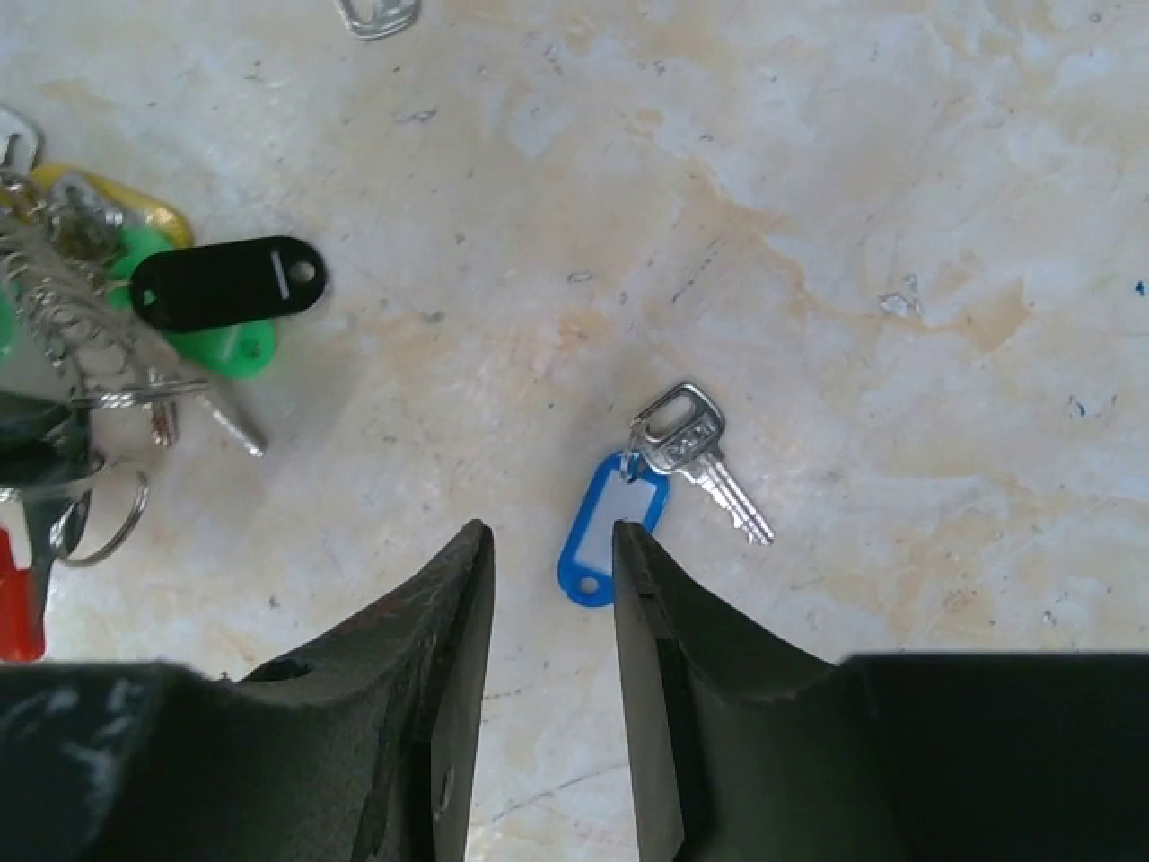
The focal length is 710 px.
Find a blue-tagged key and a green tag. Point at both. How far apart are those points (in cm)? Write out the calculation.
Blue-tagged key: at (613, 498), depth ~ 20.3 cm
Green tag: at (234, 351), depth ~ 20.1 cm
Gap in the image plane ~ 11.7 cm
Depth gap = 20.3 - 20.1 = 0.2 cm
Total distance = sqrt(gap in the image plane**2 + depth gap**2) = sqrt(11.7**2 + 0.2**2) = 11.7 cm
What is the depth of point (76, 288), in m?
0.163
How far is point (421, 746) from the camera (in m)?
0.067
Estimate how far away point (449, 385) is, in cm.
20.1
